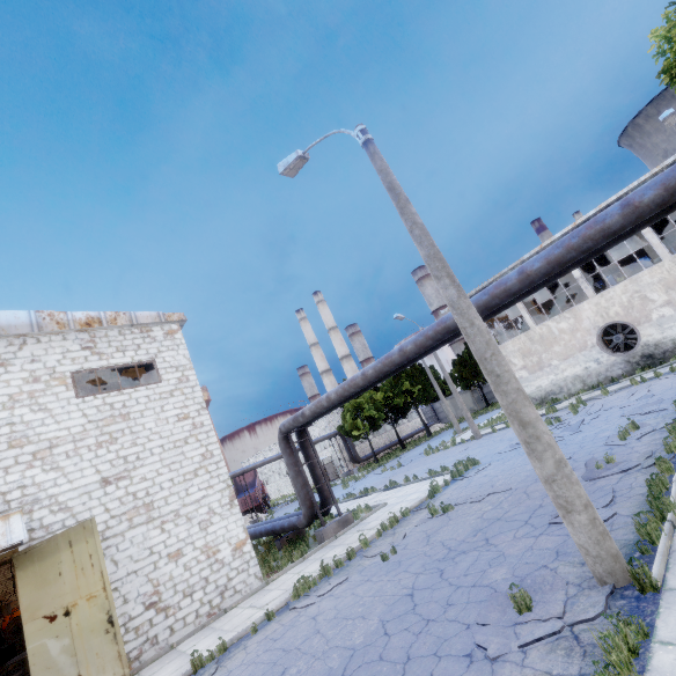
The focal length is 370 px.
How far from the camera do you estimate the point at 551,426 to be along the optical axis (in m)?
18.4

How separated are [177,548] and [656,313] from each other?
27.3 m

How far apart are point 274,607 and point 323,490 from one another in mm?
6884

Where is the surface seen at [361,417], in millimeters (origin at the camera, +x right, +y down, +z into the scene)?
(2709, 9119, 42369)

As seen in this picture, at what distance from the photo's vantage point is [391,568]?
952 centimetres

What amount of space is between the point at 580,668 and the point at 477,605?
2251 mm

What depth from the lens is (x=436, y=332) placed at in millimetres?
10427

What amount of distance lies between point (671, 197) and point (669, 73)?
3854mm

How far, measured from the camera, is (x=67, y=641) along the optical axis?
935 centimetres

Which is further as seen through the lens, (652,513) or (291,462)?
(291,462)

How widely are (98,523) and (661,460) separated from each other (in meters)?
15.5

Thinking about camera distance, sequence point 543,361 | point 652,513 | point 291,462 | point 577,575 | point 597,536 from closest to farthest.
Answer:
point 597,536 → point 577,575 → point 652,513 → point 291,462 → point 543,361

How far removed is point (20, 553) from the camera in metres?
10.1

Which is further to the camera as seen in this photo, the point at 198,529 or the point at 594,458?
the point at 198,529

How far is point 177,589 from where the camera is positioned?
39.2ft

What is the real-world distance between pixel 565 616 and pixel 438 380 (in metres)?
65.0

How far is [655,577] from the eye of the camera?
4873 millimetres

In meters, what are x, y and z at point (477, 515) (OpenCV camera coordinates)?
(4.01, 5.11, 10.64)

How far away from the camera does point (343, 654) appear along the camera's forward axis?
6.57m

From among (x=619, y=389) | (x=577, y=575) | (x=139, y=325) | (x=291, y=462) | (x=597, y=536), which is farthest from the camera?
(x=619, y=389)

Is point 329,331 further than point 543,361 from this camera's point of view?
Yes

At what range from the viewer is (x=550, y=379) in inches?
1040

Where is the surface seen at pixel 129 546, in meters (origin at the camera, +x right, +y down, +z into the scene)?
(-6.69, 6.70, 11.74)
